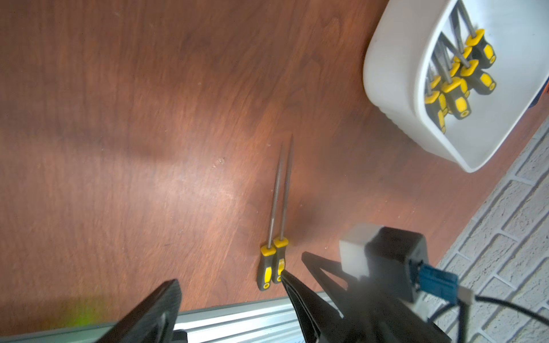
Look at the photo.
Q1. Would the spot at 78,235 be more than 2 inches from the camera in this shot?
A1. yes

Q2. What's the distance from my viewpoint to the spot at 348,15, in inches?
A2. Its depth is about 6.5 inches.

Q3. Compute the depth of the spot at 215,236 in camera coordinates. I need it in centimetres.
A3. I'd estimate 19.0 centimetres.

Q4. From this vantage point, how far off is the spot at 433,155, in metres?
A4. That's 0.332 metres.

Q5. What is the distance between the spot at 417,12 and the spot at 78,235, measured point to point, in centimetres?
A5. Around 28.5 centimetres, point to point.

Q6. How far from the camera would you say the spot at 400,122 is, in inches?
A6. Depth: 8.5 inches.

